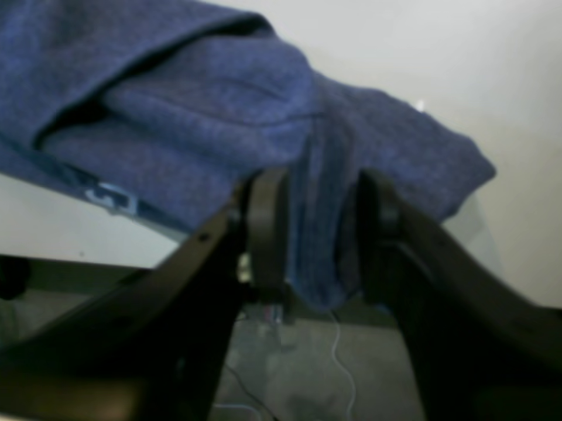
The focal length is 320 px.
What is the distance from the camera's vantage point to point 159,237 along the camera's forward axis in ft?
0.71

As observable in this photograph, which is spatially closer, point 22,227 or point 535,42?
point 535,42

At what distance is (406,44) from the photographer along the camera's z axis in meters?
0.16

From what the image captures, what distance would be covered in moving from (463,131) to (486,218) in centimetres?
5.1

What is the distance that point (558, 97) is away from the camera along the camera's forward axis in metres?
0.15

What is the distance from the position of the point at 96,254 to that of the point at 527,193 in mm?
270

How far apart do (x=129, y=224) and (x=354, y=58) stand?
17.2cm

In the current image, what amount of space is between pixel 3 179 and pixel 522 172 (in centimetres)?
32.4

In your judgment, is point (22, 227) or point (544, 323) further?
point (22, 227)

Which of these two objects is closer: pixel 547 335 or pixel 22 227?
pixel 547 335

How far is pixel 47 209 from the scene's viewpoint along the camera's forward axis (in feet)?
0.76

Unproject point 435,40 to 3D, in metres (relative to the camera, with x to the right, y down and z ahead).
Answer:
(0.079, -0.088, 0.156)

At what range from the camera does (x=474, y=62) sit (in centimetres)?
15.4

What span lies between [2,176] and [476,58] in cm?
30.1

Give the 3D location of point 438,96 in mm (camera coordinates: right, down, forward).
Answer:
(84, -61, 162)

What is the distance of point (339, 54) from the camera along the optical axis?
0.17 metres

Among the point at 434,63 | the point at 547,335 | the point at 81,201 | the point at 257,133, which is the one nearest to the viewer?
the point at 547,335

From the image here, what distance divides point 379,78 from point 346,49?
23 millimetres

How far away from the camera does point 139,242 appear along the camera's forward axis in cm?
22.2

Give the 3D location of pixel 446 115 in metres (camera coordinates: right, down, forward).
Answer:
(0.089, -0.051, 0.162)

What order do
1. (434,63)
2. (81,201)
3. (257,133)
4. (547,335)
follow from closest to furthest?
1. (547,335)
2. (257,133)
3. (434,63)
4. (81,201)

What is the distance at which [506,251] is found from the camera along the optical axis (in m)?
0.17

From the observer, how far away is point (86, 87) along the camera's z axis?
0.419ft
